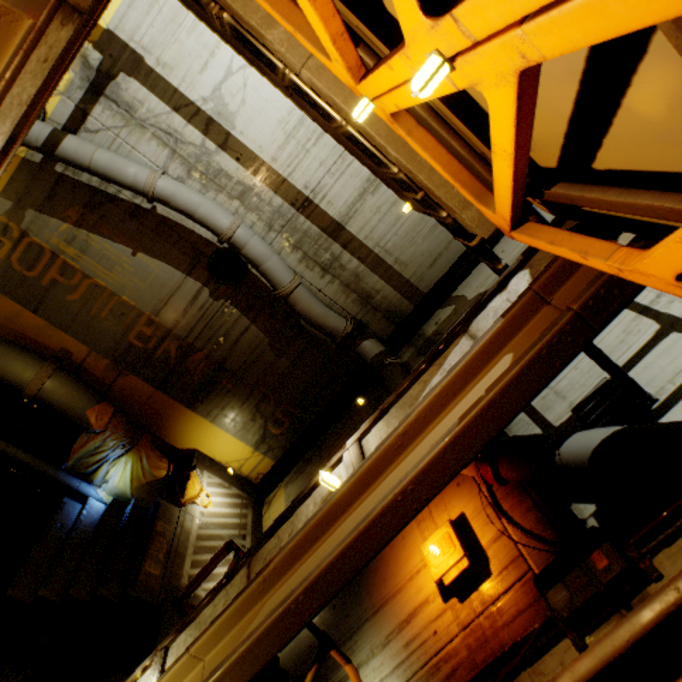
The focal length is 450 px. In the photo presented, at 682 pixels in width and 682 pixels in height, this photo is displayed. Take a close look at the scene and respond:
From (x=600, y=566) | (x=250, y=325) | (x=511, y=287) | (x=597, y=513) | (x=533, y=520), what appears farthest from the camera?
(x=250, y=325)

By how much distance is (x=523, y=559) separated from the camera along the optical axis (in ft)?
17.5

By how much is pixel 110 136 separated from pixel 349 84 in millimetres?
7573

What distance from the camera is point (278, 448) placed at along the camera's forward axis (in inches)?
440

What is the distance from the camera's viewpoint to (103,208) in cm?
842

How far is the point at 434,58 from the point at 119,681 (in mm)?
9271

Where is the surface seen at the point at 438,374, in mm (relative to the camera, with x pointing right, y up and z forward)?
(790, -262, 3836)

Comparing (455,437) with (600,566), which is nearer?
(455,437)

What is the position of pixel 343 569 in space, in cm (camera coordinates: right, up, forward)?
(0, -154, 325)

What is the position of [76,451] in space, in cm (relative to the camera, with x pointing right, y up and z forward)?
(-527, -216, 890)

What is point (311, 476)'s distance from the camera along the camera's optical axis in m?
10.0

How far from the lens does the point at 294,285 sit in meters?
8.35

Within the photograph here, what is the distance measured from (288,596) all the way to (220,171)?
7.55 metres

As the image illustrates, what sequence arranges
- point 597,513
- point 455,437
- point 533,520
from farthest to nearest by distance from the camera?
point 533,520
point 597,513
point 455,437

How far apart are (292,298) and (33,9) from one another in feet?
21.5

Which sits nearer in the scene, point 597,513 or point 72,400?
point 597,513

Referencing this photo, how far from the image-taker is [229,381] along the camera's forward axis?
10.3m

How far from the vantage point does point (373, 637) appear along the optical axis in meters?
6.35

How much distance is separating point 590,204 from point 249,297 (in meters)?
8.22

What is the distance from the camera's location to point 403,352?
32.7 ft

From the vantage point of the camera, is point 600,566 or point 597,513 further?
point 597,513

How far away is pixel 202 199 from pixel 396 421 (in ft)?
18.6

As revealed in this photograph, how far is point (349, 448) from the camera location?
418 cm
